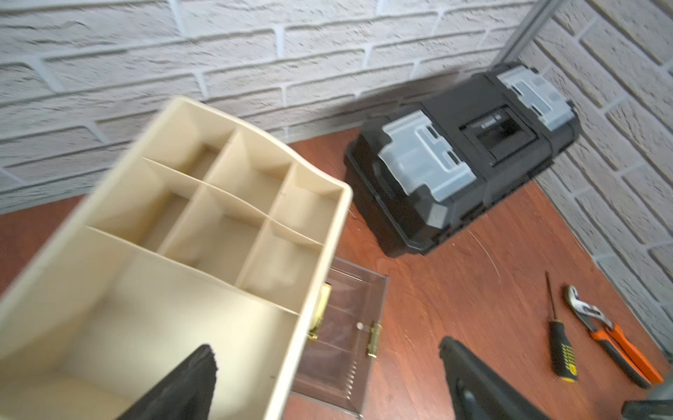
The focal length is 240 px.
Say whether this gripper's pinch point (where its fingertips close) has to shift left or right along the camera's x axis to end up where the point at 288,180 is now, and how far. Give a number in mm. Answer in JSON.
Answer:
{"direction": "left", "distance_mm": 45}

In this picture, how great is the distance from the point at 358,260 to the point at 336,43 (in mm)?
372

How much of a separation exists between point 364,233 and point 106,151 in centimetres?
48.1

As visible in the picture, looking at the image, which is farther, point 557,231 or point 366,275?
point 557,231

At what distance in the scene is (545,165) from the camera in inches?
16.59

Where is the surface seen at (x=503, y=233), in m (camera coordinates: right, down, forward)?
(0.396, 0.036, 0.540)

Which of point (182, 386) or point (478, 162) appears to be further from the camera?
point (478, 162)

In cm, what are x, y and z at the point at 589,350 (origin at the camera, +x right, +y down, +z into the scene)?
(51.0, 24.8, 46.3)

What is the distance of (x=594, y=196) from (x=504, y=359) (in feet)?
1.402

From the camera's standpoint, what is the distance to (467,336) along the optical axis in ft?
1.446

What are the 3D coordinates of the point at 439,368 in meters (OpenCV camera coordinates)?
(0.189, 0.250, 0.412)

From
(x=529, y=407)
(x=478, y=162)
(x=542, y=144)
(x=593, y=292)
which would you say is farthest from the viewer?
(x=593, y=292)

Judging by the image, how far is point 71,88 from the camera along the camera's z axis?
12.33 inches

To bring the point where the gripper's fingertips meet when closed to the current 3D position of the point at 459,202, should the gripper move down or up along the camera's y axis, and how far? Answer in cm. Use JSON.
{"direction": "up", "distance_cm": 6.8}

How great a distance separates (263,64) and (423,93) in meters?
0.426

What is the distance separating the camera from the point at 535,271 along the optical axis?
51.6 cm

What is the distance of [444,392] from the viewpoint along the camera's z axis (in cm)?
40.0

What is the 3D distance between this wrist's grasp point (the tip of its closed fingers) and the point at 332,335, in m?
0.342

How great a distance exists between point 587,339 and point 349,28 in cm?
72.3

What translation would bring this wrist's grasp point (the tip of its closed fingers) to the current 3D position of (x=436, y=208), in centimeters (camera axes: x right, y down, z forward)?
(14.2, -6.1, 22.3)

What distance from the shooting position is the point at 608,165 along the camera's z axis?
0.510 meters

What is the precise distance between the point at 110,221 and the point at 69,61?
24.6 cm

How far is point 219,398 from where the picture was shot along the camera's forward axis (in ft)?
0.648

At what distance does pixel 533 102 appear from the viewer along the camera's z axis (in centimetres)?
42.8

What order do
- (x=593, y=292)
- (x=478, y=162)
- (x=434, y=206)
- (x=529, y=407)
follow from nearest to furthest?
(x=529, y=407), (x=434, y=206), (x=478, y=162), (x=593, y=292)

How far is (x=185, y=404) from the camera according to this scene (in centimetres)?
7.4

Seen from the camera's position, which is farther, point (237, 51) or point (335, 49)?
point (335, 49)
